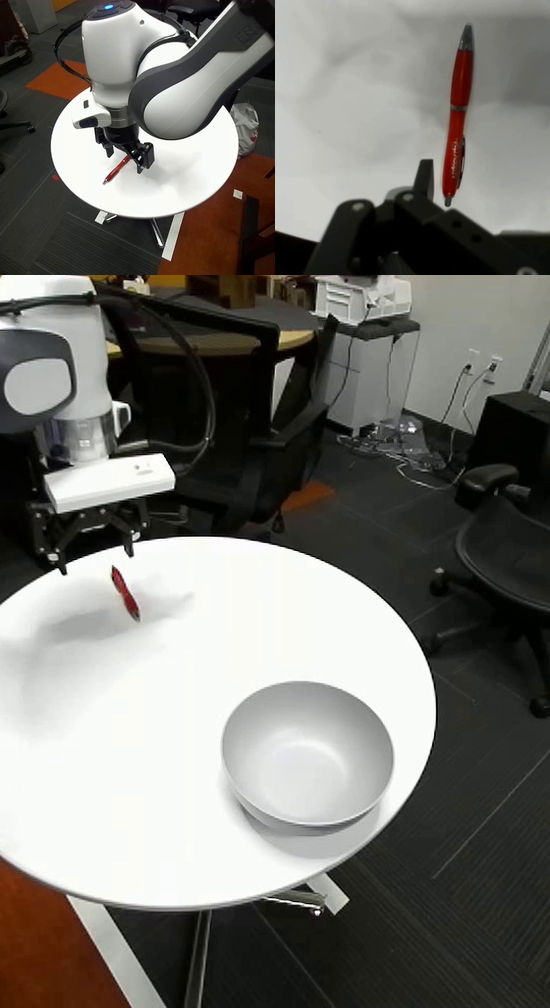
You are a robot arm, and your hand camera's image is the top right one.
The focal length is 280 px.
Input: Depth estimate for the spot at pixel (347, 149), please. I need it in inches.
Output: approximately 9.0 inches
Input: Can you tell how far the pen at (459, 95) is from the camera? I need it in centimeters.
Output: approximately 19.2 centimeters
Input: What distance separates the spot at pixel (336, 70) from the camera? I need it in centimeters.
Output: approximately 20.7 centimeters
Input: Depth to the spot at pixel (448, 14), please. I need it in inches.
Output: approximately 7.2 inches
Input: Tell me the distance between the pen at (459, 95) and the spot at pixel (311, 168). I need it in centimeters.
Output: approximately 13.4 centimeters
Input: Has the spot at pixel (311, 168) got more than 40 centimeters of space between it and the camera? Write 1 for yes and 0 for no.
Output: 0
